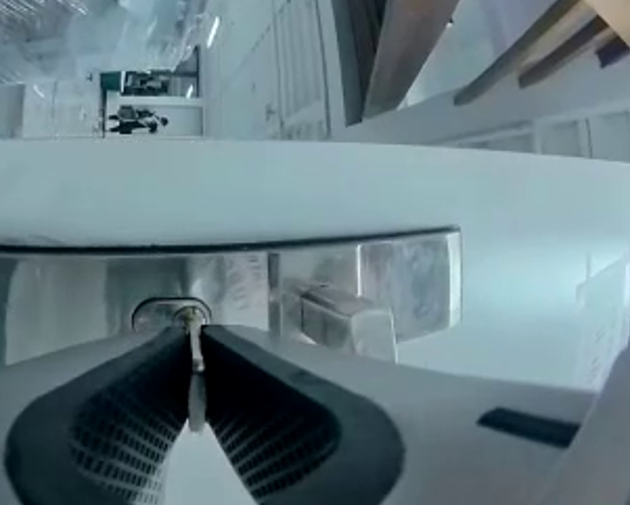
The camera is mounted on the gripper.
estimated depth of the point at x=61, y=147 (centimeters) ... 9.9
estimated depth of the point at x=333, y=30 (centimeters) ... 224.2
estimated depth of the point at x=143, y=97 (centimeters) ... 367.9
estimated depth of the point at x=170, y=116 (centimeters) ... 395.8
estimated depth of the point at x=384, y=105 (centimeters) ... 183.2
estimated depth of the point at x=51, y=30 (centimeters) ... 44.7
